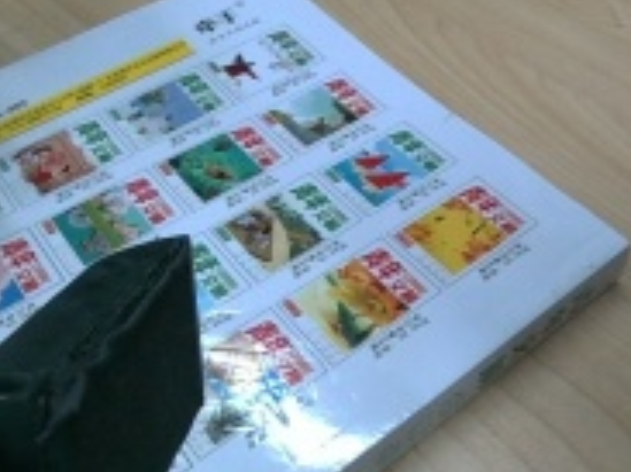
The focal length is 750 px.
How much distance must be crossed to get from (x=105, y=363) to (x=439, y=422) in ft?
0.41

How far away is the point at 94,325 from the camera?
0.07 m

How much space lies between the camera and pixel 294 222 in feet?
0.70

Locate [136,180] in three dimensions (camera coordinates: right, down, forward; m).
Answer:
(-0.051, -0.016, 0.229)

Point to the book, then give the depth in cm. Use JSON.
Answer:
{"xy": [215, 263], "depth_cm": 20.6}

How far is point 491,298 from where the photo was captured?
187 mm

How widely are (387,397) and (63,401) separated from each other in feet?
0.37

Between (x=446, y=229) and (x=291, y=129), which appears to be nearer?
(x=446, y=229)

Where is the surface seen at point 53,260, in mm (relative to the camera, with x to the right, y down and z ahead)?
(-69, 6, 212)

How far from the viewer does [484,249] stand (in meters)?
0.20

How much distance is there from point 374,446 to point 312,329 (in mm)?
35

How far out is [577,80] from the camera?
26.9 centimetres

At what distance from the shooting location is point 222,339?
0.621ft

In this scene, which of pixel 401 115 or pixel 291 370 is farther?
pixel 401 115

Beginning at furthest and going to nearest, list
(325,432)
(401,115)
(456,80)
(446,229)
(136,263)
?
(456,80), (401,115), (446,229), (325,432), (136,263)

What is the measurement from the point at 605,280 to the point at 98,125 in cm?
16.2

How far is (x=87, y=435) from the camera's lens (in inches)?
2.78

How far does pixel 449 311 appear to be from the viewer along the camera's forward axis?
18.6 centimetres
